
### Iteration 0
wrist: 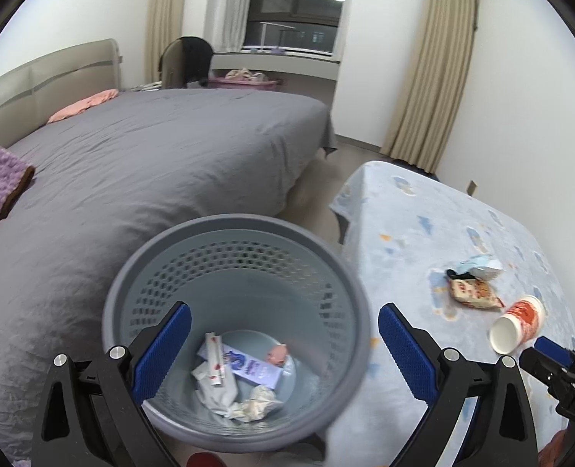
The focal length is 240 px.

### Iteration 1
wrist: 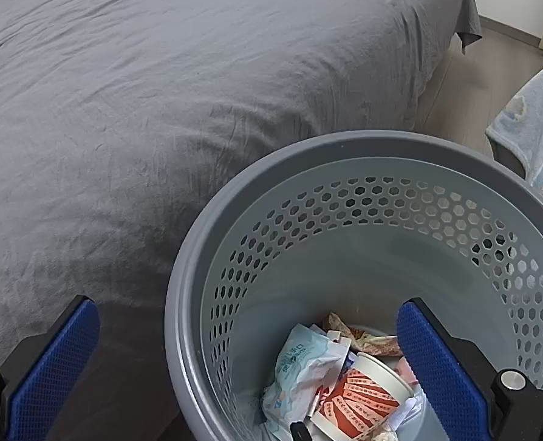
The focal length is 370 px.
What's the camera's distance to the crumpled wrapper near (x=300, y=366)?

About 330 millimeters from the camera.

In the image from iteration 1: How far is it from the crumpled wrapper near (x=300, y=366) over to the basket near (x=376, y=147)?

Somewhere around 206 millimeters.

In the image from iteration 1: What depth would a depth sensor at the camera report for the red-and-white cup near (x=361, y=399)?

I'd estimate 296 millimeters.

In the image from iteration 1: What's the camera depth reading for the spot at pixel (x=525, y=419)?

The spot at pixel (x=525, y=419) sits about 54 millimeters away.

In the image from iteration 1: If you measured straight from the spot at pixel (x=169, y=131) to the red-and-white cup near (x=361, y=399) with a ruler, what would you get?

Around 277 millimeters.

